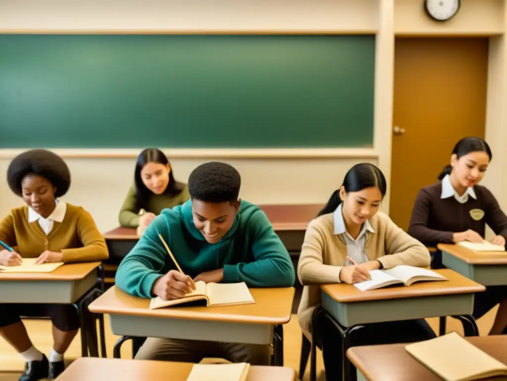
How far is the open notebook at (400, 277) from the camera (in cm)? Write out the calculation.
Edge pixels: (353, 285), (440, 274)
Physical size ≈ 32.9 cm
Size in pixels = √((440 - 353)² + (285 - 274)²) = 88 px
Focal length ≈ 430 px
Distance from the camera = focal length · physical size / size in pixels = 430 · 32.9 / 88 = 160.8 cm
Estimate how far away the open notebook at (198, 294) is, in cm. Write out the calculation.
Edge pixels: (150, 299), (250, 293)
Physical size ≈ 32.0 cm
Size in pixels = √((250 - 150)² + (299 - 293)²) = 100 px
Distance from the camera = focal length · physical size / size in pixels = 430 · 32.0 / 100 = 137.6 cm
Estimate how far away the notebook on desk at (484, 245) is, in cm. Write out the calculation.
Edge pixels: (462, 246), (504, 246)
Physical size ≈ 20.5 cm
Size in pixels = 504 - 462 = 42 px
Distance from the camera = focal length · physical size / size in pixels = 430 · 20.5 / 42 = 209.9 cm
